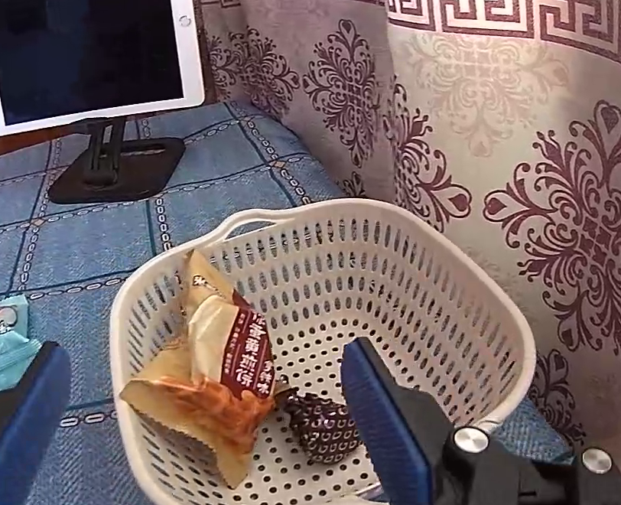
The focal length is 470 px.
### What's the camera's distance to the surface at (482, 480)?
~7.0 centimeters

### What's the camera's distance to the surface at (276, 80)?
~51.8 centimeters

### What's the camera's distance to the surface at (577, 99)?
~20.1 centimeters

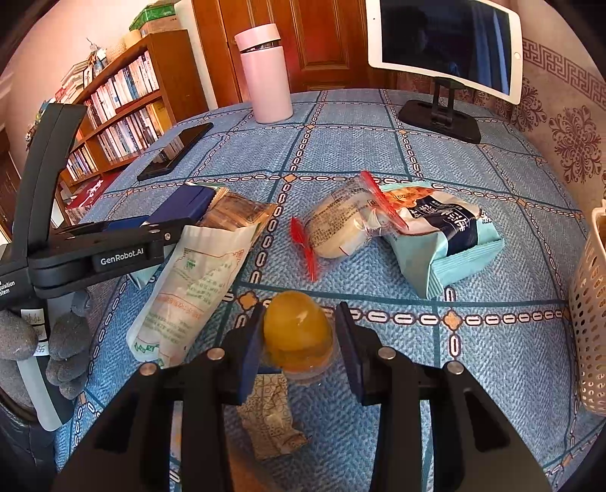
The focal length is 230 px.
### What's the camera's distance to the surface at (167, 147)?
~33.7 centimeters

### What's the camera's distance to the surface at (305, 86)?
~77.8 centimeters

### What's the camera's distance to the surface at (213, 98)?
~86.0 centimeters

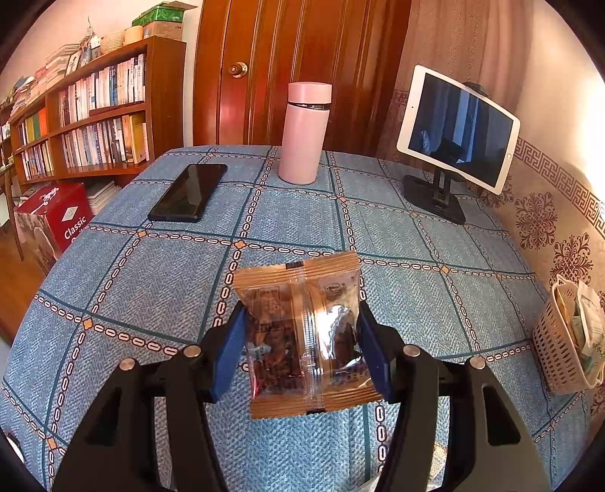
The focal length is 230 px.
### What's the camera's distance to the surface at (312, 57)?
~67.7 centimeters

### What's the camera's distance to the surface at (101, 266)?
~18.5 centimeters

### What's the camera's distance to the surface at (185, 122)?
~83.3 centimeters

